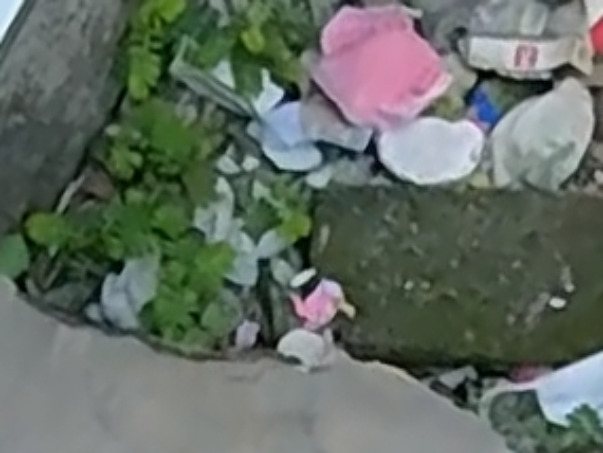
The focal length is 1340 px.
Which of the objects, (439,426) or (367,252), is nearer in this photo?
(439,426)

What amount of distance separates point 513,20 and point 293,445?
276 mm

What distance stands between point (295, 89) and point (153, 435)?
0.234 m

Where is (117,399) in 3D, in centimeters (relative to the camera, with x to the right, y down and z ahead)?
(-6.9, 6.5, 50.3)

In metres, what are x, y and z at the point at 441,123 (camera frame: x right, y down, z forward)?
(0.068, -0.050, 0.658)

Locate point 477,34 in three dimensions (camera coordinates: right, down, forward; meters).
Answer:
(0.087, -0.095, 0.671)

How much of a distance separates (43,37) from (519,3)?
0.797ft

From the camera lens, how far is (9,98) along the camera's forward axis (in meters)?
0.553

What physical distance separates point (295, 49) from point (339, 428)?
24.7cm

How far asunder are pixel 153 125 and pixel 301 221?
82 mm

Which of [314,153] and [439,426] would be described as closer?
[439,426]

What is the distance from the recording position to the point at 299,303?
0.613 meters

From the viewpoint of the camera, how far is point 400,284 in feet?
2.018

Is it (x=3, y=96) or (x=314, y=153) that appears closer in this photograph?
(x=3, y=96)

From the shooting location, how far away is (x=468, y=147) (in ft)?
2.152

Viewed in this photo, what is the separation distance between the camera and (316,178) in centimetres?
65.7

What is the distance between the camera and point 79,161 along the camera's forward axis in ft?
2.123

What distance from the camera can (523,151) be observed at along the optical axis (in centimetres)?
64.5

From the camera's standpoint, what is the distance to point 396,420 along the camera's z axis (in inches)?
19.68

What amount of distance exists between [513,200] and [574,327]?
0.066 meters

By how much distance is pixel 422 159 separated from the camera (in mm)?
655
